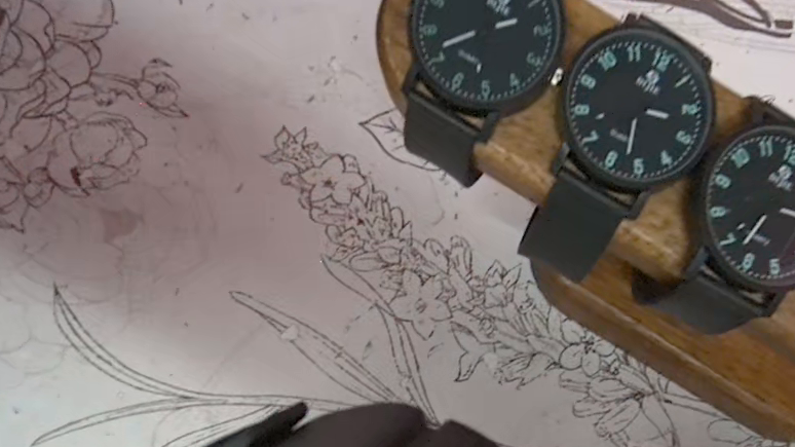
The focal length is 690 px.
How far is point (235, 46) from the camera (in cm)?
26.4
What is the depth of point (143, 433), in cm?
22.2
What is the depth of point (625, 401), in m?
0.249
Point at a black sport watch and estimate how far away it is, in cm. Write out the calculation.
Pixel: (486, 19)
Opposite edges: (409, 15), (537, 96)
Apparent size = √((537 − 409)² + (96 − 15)²) = 151 px
Actual size ≈ 3.8 cm
Depth = focal length × actual size ÷ apparent size = 690 × 3.8 ÷ 151 = 17.4 cm
